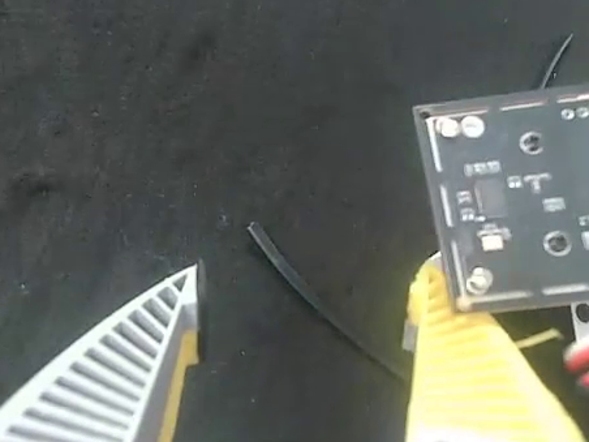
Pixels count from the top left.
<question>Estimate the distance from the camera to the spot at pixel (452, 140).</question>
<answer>11.3 cm.</answer>
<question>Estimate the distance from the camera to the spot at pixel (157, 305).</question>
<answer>11.0 cm.</answer>
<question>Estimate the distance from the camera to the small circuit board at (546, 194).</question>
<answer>10.9 cm.</answer>
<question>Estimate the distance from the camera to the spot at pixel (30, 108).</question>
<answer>20.9 cm.</answer>
